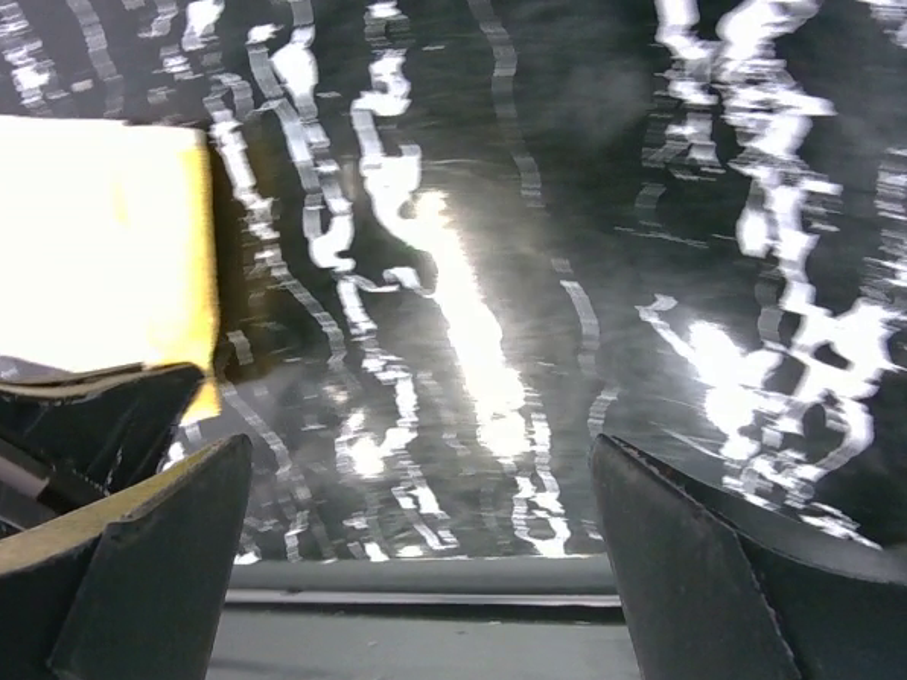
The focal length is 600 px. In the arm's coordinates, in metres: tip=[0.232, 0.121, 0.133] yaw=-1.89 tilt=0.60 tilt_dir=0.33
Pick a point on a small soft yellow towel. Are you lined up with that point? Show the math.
Small soft yellow towel: pixel (73, 231)
Spot straight below the gripper: (533, 310)
Offset right in the picture ≈ -0.244 m
Offset up in the picture ≈ 0.024 m
Picture right, in the arm's axes = (cos(yaw), sin(yaw)) = (cos(-1.89), sin(-1.89)) = (-0.314, -0.949)
Picture up, in the arm's axes = (-sin(yaw), cos(yaw)) = (0.949, -0.314)
Move = offset right * picture right + offset up * picture up = -0.244 * (-0.314, -0.949) + 0.024 * (0.949, -0.314) = (0.099, 0.224) m
Target = tip + move = (0.232, 0.121) + (0.099, 0.224) = (0.331, 0.345) m
Distance to move = sqrt(0.099^2 + 0.224^2) = 0.245 m
Lined up (within 0.02 m)? 0.245 >= 0.02, so no
